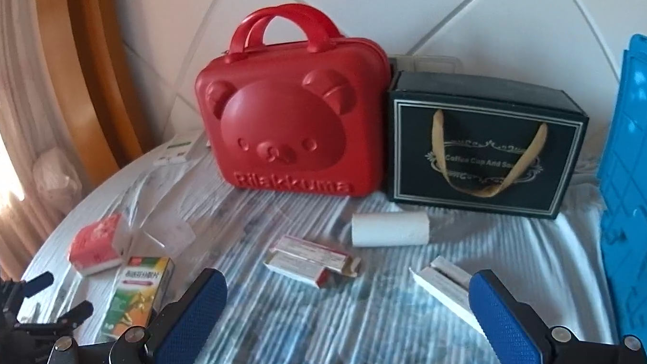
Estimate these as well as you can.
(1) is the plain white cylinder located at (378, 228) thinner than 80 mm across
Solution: Yes
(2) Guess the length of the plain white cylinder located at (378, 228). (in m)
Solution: 0.097 m
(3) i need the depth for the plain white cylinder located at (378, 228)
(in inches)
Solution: 14.3 in
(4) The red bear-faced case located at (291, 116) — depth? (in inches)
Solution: 14.4 in
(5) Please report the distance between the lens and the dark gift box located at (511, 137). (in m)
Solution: 0.330 m
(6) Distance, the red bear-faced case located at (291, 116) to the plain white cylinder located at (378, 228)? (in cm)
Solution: 18.0 cm
